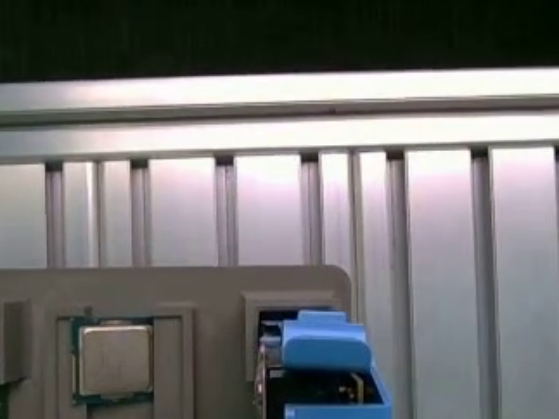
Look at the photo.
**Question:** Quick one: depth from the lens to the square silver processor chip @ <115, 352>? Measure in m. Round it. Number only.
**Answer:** 0.30

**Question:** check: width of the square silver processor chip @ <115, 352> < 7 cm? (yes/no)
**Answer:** yes

